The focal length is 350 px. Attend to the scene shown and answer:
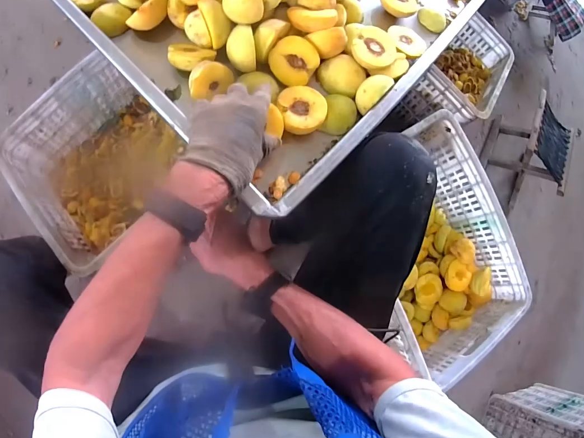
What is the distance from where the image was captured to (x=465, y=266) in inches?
30.47

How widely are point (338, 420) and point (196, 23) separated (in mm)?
503

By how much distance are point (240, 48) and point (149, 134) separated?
18.55 inches

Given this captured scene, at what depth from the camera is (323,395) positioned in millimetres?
273

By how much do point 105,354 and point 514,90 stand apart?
153.0 centimetres

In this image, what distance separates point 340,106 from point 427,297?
0.540 meters

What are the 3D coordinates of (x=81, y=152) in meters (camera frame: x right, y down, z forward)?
(-0.528, -0.162, 0.740)

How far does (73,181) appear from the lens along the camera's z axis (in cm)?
72.0

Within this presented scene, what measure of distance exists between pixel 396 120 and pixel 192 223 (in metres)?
0.845

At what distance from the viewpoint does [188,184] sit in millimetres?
322

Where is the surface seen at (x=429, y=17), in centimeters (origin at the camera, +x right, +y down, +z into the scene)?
(29.2, -37.7, 55.6)

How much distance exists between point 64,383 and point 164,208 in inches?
7.64

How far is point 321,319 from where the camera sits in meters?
0.406

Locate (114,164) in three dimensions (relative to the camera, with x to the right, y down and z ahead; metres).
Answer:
(-0.436, -0.131, 0.762)

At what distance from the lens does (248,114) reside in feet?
1.160

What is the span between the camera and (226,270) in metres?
0.439

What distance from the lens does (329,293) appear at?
1.489ft

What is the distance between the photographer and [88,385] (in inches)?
9.37
